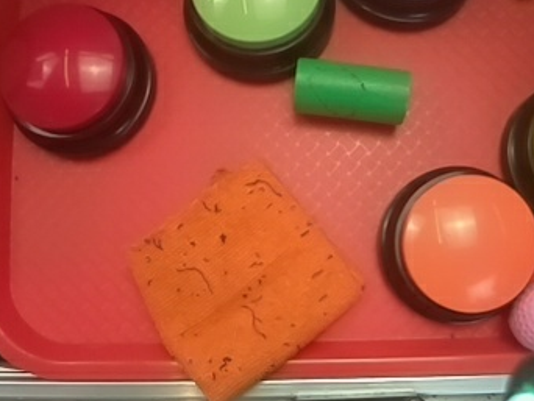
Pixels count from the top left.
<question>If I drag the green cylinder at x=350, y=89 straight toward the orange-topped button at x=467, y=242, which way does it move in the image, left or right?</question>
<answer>right</answer>
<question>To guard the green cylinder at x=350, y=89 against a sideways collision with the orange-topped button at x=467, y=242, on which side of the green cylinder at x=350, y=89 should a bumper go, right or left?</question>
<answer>right</answer>
